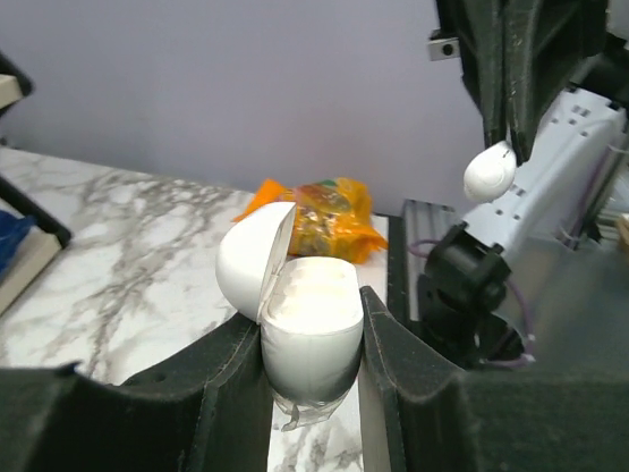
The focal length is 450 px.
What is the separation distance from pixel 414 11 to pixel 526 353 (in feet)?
1.596

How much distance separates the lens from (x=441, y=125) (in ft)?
2.330

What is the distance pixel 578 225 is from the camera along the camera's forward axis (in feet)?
2.443

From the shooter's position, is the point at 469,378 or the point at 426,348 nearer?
the point at 469,378

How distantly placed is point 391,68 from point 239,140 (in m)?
0.282

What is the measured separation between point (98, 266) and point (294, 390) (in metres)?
0.564

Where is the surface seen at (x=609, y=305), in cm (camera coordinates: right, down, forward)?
(44.6, 10.5, 64.3)

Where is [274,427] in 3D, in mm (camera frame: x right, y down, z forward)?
(-39, 189, 438)

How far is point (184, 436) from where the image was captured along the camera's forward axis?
54mm

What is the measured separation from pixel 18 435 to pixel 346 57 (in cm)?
70.1

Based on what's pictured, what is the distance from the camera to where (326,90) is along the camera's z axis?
703 mm

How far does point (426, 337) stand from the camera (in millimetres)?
551

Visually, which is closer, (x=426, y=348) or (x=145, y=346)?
(x=426, y=348)

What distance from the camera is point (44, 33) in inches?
28.18

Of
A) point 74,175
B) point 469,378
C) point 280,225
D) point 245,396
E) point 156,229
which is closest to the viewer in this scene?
point 469,378

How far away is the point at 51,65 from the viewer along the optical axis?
0.746 m

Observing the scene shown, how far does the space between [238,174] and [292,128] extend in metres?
0.140

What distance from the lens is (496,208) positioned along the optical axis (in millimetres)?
463

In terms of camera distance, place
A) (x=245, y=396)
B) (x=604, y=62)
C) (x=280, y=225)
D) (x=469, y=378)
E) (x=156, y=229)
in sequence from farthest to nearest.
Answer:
(x=156, y=229)
(x=604, y=62)
(x=280, y=225)
(x=245, y=396)
(x=469, y=378)

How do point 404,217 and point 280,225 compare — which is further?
point 404,217

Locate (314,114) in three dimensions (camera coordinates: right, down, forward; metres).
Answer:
(0.001, -0.199, 0.729)

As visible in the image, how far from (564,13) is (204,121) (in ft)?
2.190

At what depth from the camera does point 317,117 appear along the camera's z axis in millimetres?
732
